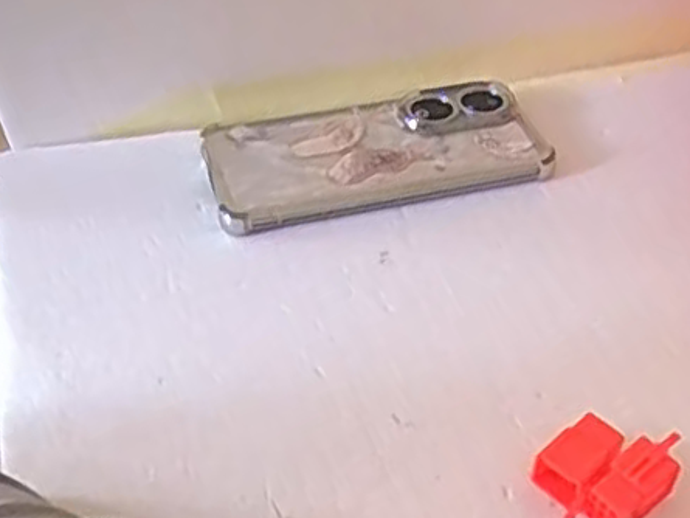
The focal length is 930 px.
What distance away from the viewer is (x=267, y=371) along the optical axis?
373 mm

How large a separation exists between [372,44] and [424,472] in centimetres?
24.8

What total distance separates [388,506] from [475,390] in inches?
2.46

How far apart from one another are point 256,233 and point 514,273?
11.9 centimetres

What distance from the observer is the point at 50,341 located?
1.278ft

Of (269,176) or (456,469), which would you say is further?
(269,176)

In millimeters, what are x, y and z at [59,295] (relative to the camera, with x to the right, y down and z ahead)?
(-122, 16, 409)

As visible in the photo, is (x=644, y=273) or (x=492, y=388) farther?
(x=644, y=273)

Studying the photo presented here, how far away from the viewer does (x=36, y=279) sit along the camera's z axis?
418 millimetres

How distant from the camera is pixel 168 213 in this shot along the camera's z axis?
44.6 cm

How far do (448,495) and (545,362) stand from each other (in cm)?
7.5

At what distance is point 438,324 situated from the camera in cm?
38.7

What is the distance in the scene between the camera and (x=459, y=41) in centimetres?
52.1

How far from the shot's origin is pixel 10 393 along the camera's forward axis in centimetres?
37.5

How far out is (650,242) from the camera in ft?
1.398

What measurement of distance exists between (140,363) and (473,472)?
0.453 feet

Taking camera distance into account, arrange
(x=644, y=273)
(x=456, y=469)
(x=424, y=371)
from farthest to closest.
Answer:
(x=644, y=273) → (x=424, y=371) → (x=456, y=469)

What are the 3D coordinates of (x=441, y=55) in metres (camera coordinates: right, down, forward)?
(0.054, -0.115, 0.522)

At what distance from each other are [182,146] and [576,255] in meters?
0.208

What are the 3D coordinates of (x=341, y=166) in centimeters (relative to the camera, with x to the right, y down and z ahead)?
(-0.1, -4.4, 45.0)

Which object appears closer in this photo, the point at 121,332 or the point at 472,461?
the point at 472,461

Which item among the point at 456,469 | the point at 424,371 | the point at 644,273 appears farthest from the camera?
the point at 644,273

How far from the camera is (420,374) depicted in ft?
1.208
